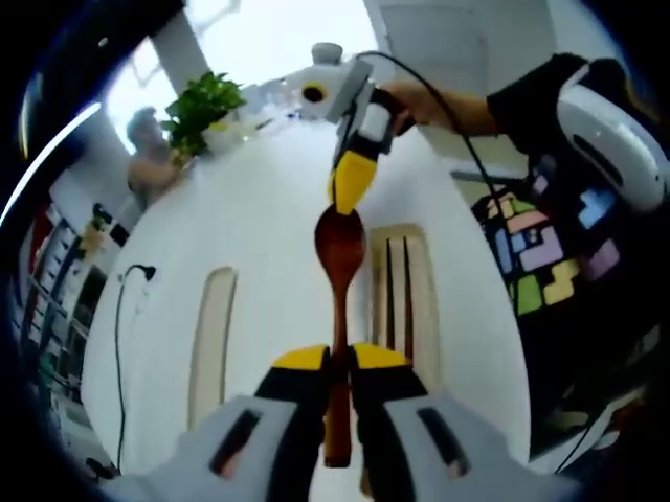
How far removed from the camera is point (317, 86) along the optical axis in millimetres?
177

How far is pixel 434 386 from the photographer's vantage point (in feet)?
0.417

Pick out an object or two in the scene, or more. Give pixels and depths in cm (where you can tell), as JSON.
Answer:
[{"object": "black cable", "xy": [147, 272]}, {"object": "brown wooden spoon", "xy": [340, 251], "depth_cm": 15.3}, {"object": "green plant", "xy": [204, 105], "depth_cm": 59.2}, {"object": "white table", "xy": [271, 210], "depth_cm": 32.9}]

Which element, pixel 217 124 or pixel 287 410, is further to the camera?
pixel 217 124

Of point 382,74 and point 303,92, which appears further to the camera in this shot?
point 382,74

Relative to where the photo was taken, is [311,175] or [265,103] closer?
[311,175]

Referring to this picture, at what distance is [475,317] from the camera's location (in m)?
0.150

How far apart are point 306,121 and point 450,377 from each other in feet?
2.379

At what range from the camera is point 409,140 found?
0.353 m

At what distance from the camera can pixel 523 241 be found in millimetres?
188

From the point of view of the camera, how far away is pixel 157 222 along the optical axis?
0.550 m

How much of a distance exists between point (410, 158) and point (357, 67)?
184 mm

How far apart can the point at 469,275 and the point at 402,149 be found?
0.838ft

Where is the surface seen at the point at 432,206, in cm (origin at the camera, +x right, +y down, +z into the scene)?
(10.8, -4.9, 23.9)

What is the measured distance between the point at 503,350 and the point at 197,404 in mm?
307

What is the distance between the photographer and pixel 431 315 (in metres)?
0.163

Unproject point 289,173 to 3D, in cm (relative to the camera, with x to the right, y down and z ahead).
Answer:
(-9.9, -14.4, 39.5)

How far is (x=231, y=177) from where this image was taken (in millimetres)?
497
